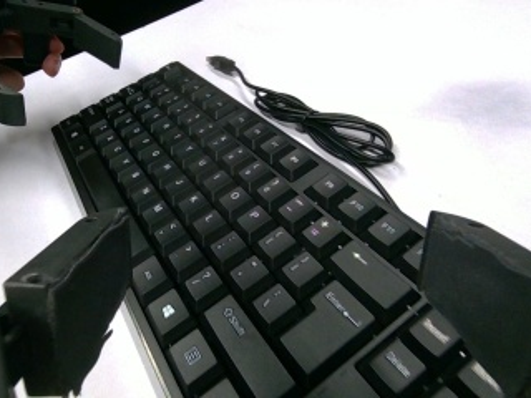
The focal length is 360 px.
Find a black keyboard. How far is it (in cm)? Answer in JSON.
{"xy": [281, 310], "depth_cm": 14.6}
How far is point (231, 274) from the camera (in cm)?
16.3
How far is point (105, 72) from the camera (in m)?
0.398
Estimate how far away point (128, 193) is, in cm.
22.1
